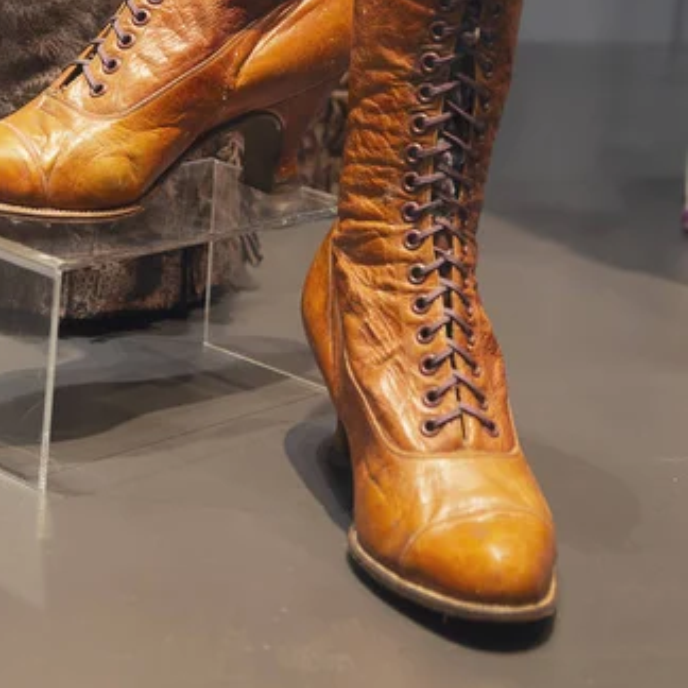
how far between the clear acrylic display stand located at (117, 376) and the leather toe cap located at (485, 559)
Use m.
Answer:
0.307 m.
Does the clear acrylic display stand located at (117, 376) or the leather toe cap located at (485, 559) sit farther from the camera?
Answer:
The clear acrylic display stand.
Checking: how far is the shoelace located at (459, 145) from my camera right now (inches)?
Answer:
37.2 in.
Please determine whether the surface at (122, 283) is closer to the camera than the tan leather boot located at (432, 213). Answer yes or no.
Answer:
No.
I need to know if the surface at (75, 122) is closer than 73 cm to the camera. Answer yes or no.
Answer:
No.
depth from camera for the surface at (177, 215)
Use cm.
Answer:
108.5 cm.
